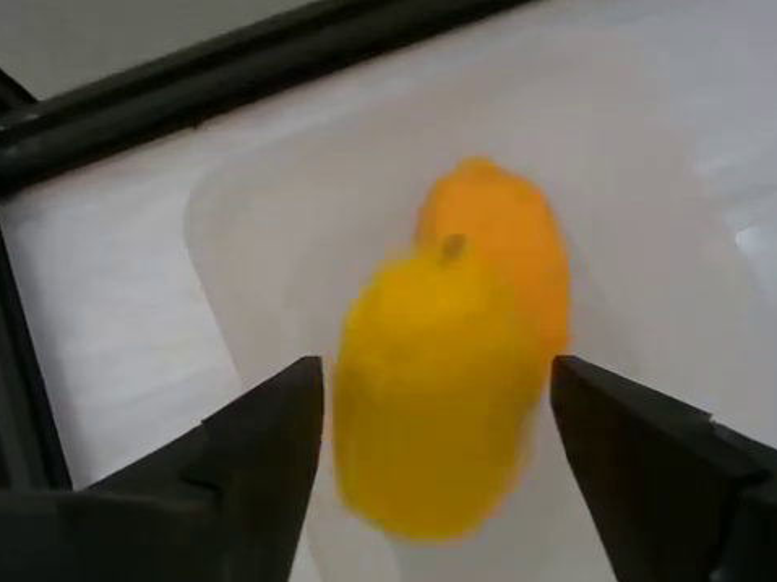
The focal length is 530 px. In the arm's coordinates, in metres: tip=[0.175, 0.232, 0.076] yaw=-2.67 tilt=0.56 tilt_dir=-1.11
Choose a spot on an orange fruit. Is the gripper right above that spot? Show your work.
Orange fruit: at (505, 243)
Spot straight below the gripper: (434, 390)
Offset right in the picture ≈ 0.024 m
Offset up in the picture ≈ 0.043 m
Picture right, in the arm's axes = (cos(yaw), sin(yaw)) = (cos(-2.67), sin(-2.67)) = (-0.891, -0.454)
Picture up, in the arm's axes = (-sin(yaw), cos(yaw)) = (0.454, -0.891)
Move = offset right × picture right + offset up × picture up = 0.024 × (-0.891, -0.454) + 0.043 × (0.454, -0.891) = (-0.002, -0.049) m
Goal = tip + move = (0.175, 0.232) + (-0.002, -0.049) = (0.173, 0.183) m
Length of the move = √((-0.002)² + (-0.049)²) = 0.049 m
Lined up (within 0.02 m)? 0.049 ≥ 0.02, so no
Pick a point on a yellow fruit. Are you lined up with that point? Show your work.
Yellow fruit: at (432, 397)
Spot straight below the gripper: (434, 390)
Offset right in the picture ≈ 0.000 m
Offset up in the picture ≈ -0.001 m
Picture right, in the arm's axes = (cos(yaw), sin(yaw)) = (cos(-2.67), sin(-2.67)) = (-0.891, -0.454)
Picture up, in the arm's axes = (-sin(yaw), cos(yaw)) = (0.454, -0.891)
Move = offset right × picture right + offset up × picture up = 0.000 × (-0.891, -0.454) + (-0.001) × (0.454, -0.891) = (0.000, 0.001) m
Goal = tip + move = (0.175, 0.232) + (0.000, 0.001) = (0.175, 0.233) m
Length of the move = √(0.000² + 0.001²) = 0.001 m
Lined up (within 0.02 m)? 0.001 < 0.02, so yes
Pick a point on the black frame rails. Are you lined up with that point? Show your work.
Black frame rails: at (190, 89)
Spot straight below the gripper: (434, 390)
Offset right in the picture ≈ -0.084 m
Offset up in the picture ≈ 0.116 m
Picture right, in the arm's axes = (cos(yaw), sin(yaw)) = (cos(-2.67), sin(-2.67)) = (-0.891, -0.454)
Picture up, in the arm's axes = (-sin(yaw), cos(yaw)) = (0.454, -0.891)
Move = offset right × picture right + offset up × picture up = -0.084 × (-0.891, -0.454) + 0.116 × (0.454, -0.891) = (0.128, -0.065) m
Goal = tip + move = (0.175, 0.232) + (0.128, -0.065) = (0.303, 0.167) m
Length of the move = √(0.128² + (-0.065)²) = 0.144 m
Lined up (within 0.02 m)? 0.144 ≥ 0.02, so no
